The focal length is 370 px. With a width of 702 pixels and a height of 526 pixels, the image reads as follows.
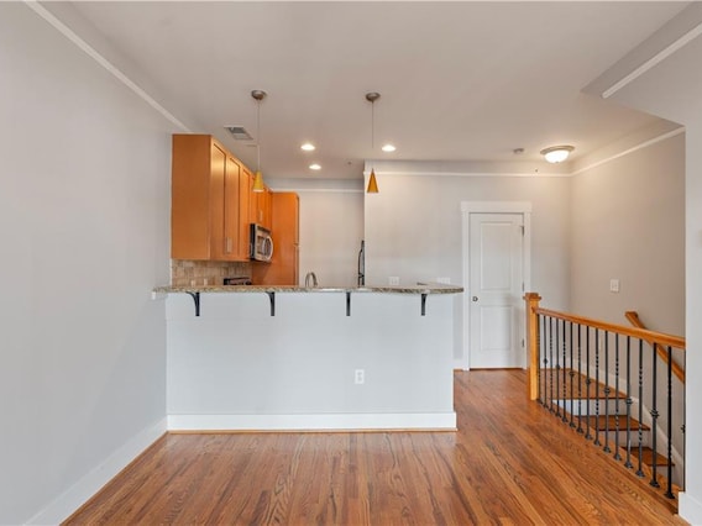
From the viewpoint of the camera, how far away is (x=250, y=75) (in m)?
2.58

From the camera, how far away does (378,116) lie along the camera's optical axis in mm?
3242

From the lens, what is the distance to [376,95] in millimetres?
2827

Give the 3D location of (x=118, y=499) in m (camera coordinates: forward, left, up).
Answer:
(2.07, 1.26, -1.29)

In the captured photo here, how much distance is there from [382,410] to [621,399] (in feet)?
8.99

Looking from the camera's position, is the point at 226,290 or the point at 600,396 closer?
the point at 226,290

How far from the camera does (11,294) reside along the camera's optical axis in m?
1.62

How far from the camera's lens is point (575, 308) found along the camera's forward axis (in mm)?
4602

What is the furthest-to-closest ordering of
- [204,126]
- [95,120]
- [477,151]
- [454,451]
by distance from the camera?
[477,151] → [204,126] → [454,451] → [95,120]

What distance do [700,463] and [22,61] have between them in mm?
3633

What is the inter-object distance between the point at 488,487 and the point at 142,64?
3.36 metres

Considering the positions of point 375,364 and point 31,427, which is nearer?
point 31,427

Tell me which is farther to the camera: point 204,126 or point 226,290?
point 204,126

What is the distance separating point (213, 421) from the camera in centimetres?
287

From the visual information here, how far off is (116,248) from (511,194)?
4261mm

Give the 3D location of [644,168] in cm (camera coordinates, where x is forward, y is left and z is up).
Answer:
(352, -284, 91)

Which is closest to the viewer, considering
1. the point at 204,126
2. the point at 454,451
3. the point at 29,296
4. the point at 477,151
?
the point at 29,296

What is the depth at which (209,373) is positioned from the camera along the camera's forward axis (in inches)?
113

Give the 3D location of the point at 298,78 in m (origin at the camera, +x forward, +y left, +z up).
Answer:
(2.60, 0.36, 1.28)

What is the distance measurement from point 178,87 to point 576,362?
201 inches

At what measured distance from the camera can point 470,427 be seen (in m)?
2.90

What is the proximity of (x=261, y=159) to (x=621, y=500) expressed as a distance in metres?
4.47

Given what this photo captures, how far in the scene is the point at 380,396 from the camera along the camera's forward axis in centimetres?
286
